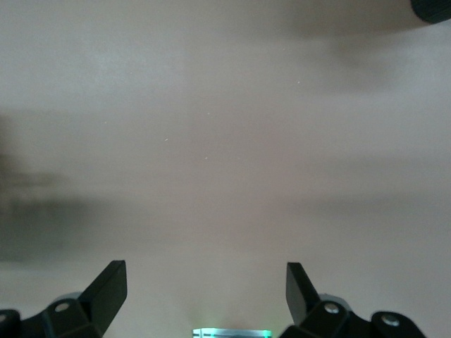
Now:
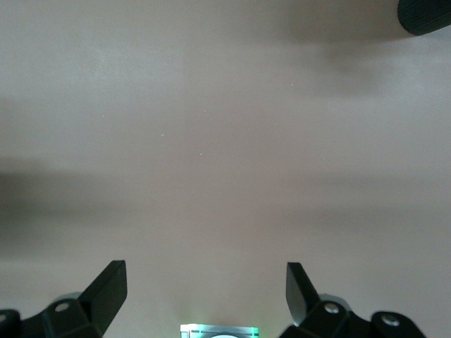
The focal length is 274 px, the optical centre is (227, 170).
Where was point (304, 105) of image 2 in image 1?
[312, 103]
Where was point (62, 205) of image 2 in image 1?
[69, 214]
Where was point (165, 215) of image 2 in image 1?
[173, 221]
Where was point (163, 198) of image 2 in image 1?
[170, 204]
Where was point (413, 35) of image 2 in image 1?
[428, 24]
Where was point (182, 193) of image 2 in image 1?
[188, 198]
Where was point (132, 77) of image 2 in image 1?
[132, 82]
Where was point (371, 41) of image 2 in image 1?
[382, 33]
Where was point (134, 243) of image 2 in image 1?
[142, 249]
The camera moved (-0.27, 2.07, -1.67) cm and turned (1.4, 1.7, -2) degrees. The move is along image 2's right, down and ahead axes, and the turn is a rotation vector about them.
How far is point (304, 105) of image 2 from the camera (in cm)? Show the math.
In image 1: (312, 103)
Lens distortion: small
Corrected for the turn = (312, 103) rotated by (-1.4, -1.7, 2) degrees = (305, 113)
Disparity in y = 113 − 105 = 8 px, too small to triangulate
Estimated depth ≈ 54.3 cm
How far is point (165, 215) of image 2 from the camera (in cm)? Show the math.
In image 1: (173, 221)
Lens distortion: small
Corrected for the turn = (173, 221) rotated by (-1.4, -1.7, 2) degrees = (162, 226)
Disparity in y = 226 − 215 = 11 px
Pixels from centre = 226 − 170 = 56 px
Depth = (focal length × move down − pixels from centre × move ahead) / disparity = (274 × 2.07 − 56 × (-1.67)) / 11 = (567.18 − (-93.52)) / 11 = 660.7 / 11 = 60.1 cm
